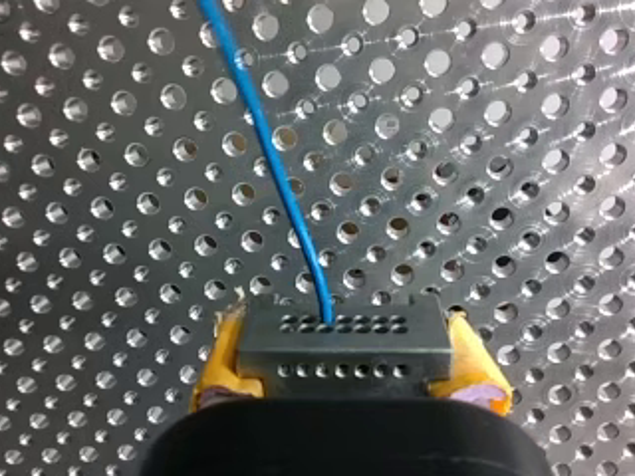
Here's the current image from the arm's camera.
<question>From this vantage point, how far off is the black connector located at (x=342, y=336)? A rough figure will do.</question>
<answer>Roughly 116 mm.</answer>
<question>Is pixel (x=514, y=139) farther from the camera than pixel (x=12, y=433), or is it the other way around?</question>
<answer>pixel (x=12, y=433)</answer>
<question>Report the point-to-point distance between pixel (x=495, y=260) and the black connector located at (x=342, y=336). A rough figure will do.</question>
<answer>Around 138 mm.</answer>
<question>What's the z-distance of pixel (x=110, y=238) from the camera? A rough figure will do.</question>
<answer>Roughly 254 mm from the viewpoint.</answer>
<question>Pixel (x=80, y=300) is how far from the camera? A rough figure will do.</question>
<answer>I'd estimate 267 mm.</answer>
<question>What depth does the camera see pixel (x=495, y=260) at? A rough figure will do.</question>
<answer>Roughly 237 mm from the viewpoint.</answer>
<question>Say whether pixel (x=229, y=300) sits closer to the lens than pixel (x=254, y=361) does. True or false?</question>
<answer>false</answer>
